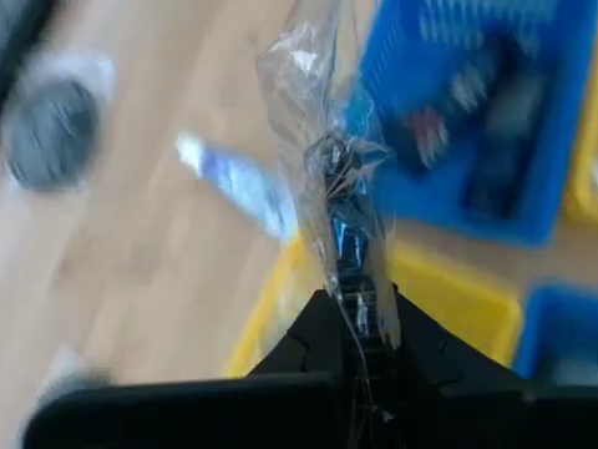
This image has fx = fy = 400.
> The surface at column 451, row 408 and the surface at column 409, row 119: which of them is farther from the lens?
The surface at column 409, row 119
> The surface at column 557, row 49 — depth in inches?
9.3 inches
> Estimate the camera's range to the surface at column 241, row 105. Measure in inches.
12.0 inches
